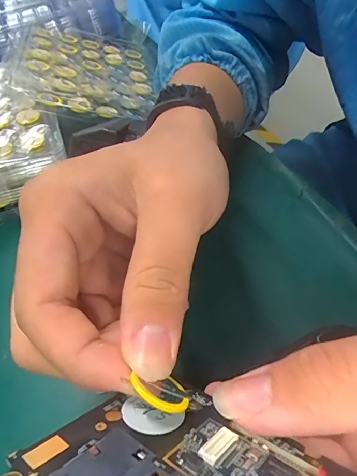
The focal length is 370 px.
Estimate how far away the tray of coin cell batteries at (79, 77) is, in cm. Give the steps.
Endpoints: (3, 64), (154, 97)
True size ≈ 16.2 cm
Size in pixels = sqrt((154 - 3)^2 + (97 - 64)^2) = 155 px
Depth = focal length * true size / size in pixels = 370 * 16.2 / 155 = 38.7 cm
